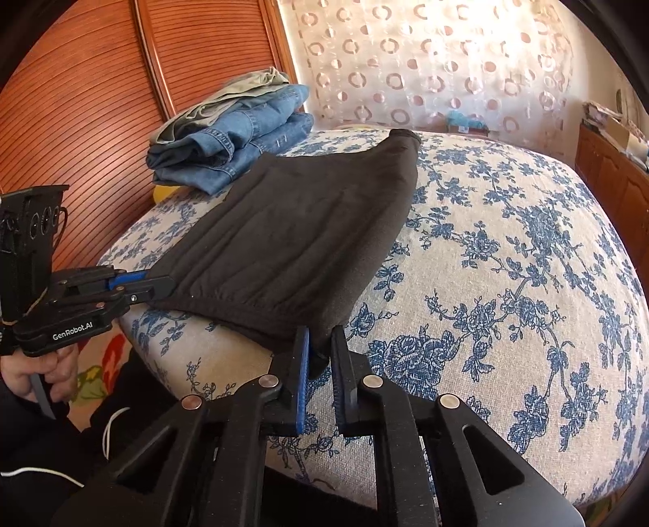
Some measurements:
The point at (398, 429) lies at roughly 5.4 cm from the camera.
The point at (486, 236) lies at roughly 16.5 cm from the camera.
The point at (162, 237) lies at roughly 27.5 cm from the camera.
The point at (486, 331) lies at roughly 11.4 cm from the camera.
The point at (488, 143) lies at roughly 30.4 cm from the camera.
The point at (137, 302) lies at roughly 15.1 cm from the camera.
